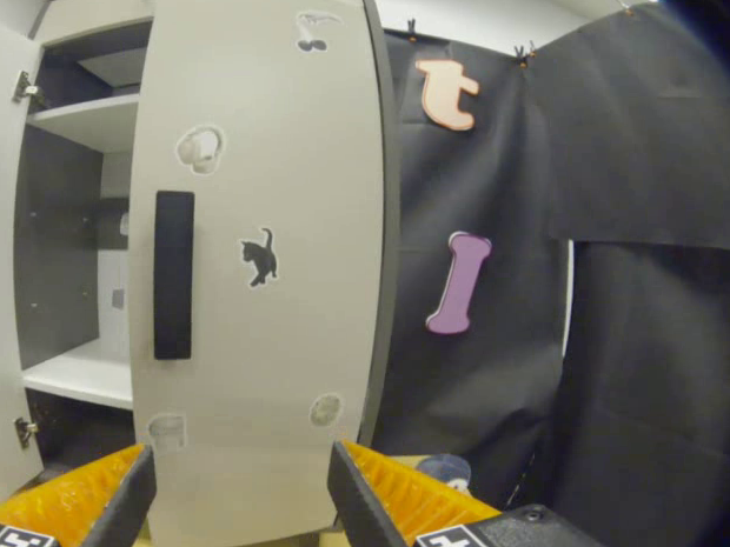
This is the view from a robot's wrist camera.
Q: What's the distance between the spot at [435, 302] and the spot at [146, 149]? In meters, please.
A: 0.800 metres.
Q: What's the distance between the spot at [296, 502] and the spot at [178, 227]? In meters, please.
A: 0.384 metres.
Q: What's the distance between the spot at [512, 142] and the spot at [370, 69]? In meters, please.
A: 0.729 metres.
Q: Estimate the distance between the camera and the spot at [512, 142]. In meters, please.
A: 0.962 metres.
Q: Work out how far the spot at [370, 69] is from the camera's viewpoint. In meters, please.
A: 0.385 metres.
